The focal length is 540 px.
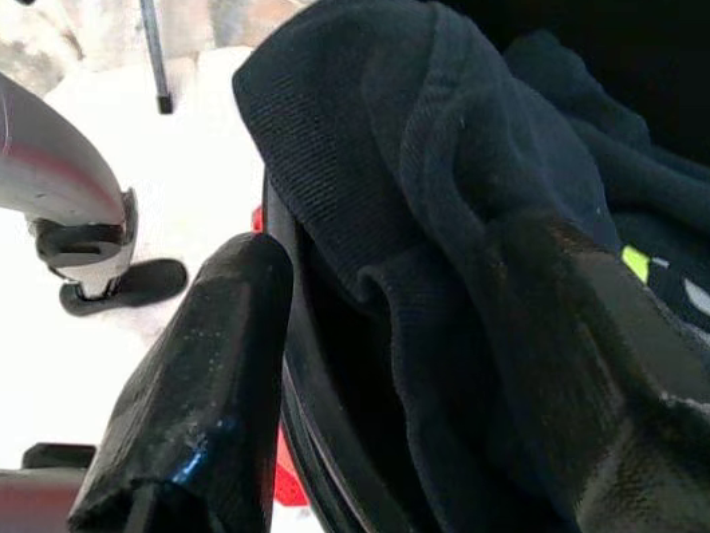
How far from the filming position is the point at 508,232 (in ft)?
0.29

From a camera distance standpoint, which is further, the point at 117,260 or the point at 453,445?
the point at 117,260

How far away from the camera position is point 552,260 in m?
0.08

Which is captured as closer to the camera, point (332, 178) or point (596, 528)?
point (596, 528)

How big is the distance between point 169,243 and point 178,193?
0.08 metres

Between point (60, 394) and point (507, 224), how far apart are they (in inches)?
31.44

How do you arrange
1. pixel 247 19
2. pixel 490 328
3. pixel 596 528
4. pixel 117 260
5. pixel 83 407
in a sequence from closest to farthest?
pixel 596 528 → pixel 490 328 → pixel 117 260 → pixel 83 407 → pixel 247 19

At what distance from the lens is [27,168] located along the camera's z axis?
35.5 centimetres

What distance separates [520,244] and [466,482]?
4.9 cm

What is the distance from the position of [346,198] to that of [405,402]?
0.04 m

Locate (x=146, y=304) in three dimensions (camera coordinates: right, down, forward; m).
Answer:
(-0.303, 0.056, 0.770)

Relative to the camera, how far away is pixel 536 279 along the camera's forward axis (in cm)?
7.8

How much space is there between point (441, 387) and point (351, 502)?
33mm

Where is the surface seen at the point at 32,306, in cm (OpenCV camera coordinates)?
(-47.1, 5.8, 76.5)

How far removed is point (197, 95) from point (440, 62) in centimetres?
87.1

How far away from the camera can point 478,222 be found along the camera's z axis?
0.326 ft

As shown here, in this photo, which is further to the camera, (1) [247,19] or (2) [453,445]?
(1) [247,19]

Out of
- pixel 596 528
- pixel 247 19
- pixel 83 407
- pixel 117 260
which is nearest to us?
pixel 596 528

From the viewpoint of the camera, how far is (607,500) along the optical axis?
0.06 meters

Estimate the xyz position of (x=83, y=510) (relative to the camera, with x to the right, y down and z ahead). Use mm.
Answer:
(-30, 27, 57)

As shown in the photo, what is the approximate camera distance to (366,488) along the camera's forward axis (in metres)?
0.11

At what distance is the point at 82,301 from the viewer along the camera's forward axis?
29.55 inches

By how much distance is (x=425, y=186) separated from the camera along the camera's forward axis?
0.10 m
